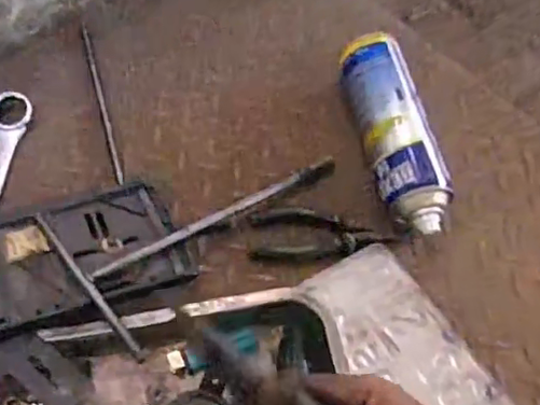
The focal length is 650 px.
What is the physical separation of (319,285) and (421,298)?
0.097 m

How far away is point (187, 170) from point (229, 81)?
5.21 inches

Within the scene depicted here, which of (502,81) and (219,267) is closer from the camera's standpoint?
(219,267)

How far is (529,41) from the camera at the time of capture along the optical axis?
86.8 cm

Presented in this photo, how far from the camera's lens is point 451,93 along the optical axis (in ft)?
2.650

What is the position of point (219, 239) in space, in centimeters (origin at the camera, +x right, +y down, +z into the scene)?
(-5.3, 3.8, 64.8)

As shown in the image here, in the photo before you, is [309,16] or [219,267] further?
[309,16]

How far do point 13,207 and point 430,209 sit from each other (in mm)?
415

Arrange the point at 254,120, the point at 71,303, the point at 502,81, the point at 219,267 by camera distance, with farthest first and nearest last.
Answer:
the point at 502,81
the point at 254,120
the point at 219,267
the point at 71,303

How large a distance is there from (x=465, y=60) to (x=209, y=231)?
40.0 cm

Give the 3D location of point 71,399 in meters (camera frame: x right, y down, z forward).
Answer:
(-0.174, 0.172, 0.541)

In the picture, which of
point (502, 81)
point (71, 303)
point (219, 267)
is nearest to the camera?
point (71, 303)

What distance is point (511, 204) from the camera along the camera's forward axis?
0.716 m

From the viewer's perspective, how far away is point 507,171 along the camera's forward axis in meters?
0.744

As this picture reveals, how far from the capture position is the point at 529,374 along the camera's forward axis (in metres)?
0.623

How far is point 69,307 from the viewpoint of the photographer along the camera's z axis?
1.805 ft

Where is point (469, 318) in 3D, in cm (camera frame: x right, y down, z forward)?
(18.0, 11.0, 64.6)

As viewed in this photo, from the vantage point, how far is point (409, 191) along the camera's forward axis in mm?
656

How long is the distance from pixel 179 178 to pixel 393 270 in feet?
0.776

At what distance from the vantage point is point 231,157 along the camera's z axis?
0.709 m

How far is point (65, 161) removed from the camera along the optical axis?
2.235 ft

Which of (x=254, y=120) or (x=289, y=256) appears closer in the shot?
(x=289, y=256)

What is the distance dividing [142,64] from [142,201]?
20.0 cm
